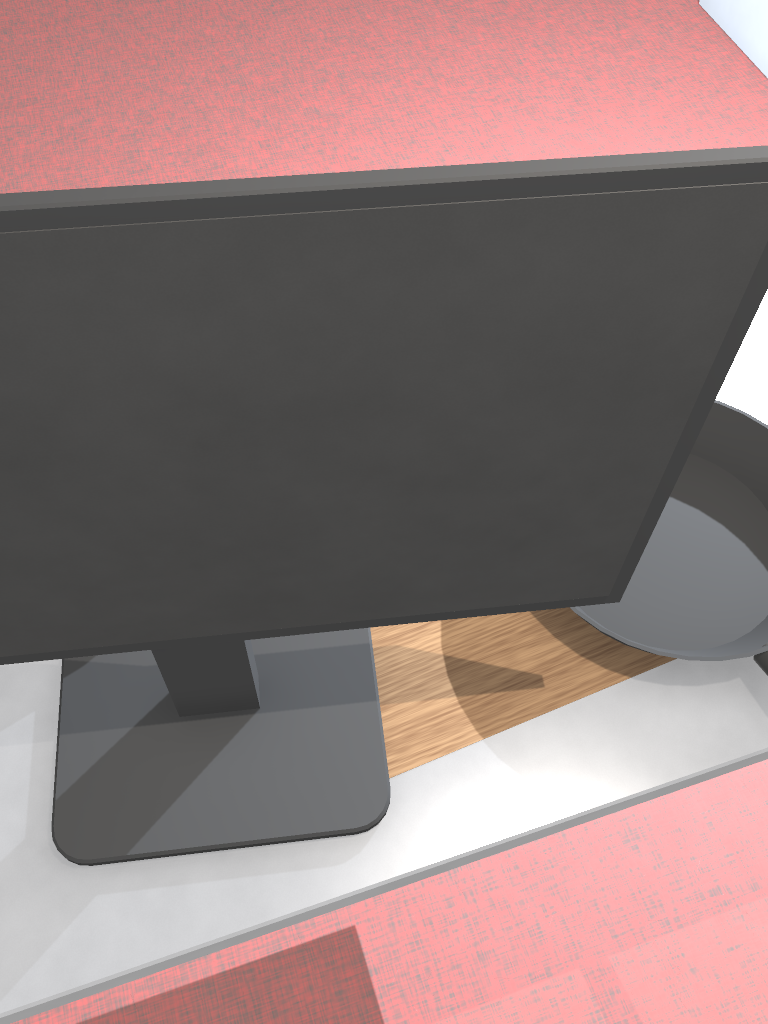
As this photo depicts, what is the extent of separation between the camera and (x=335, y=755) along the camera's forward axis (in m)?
0.651

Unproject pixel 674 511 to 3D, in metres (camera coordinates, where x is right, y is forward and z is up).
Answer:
(0.231, 0.771, 0.000)

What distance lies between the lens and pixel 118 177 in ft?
7.675

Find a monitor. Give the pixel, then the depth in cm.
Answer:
(333, 452), 41.7 cm

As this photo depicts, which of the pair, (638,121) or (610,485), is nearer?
(610,485)

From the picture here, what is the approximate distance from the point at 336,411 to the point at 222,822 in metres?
0.345

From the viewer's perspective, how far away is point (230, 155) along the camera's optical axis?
2.393 m

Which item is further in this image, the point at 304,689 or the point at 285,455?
the point at 304,689

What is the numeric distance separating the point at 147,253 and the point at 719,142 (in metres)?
2.485

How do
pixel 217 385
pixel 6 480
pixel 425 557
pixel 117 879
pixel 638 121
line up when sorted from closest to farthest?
pixel 217 385 → pixel 6 480 → pixel 425 557 → pixel 117 879 → pixel 638 121

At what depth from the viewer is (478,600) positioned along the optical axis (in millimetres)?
550

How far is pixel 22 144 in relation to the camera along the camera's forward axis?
94.54 inches

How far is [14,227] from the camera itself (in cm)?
30.1

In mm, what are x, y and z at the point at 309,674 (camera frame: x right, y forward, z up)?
(-52, 682, -114)

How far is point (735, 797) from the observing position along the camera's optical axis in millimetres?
1540

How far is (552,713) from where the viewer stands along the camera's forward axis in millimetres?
681

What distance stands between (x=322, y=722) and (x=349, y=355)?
1.183 feet

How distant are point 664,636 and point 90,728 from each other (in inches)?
16.22
